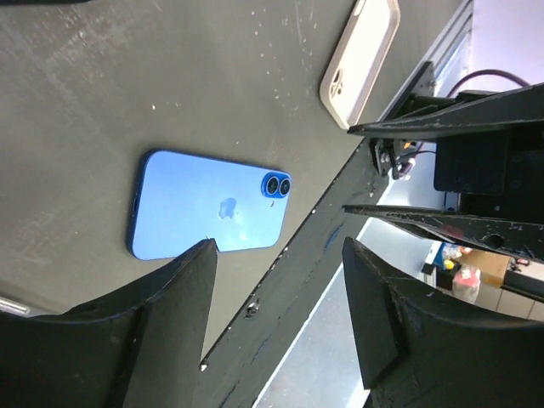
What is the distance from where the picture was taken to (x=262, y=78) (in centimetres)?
25.4

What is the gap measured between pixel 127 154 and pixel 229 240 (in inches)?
4.21

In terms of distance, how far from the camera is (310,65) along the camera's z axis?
0.29 m

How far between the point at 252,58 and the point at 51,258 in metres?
0.18

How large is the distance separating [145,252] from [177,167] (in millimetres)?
58

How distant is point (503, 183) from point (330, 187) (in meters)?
0.20

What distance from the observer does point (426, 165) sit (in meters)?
0.63

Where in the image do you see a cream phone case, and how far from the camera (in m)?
(361, 55), 0.349 m

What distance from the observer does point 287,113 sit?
28.8 centimetres

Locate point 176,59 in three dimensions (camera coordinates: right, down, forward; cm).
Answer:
(-6.0, -8.6, 19.7)

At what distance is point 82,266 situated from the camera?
186mm

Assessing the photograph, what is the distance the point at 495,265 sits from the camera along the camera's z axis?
3899 millimetres

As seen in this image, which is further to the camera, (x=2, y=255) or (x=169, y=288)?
(x=2, y=255)

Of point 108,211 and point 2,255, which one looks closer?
point 2,255

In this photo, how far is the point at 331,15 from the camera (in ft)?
0.98

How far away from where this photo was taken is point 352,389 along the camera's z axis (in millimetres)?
631

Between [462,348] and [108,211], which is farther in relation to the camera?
[108,211]

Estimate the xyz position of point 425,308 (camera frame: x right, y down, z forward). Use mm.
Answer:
(33, 23, 73)
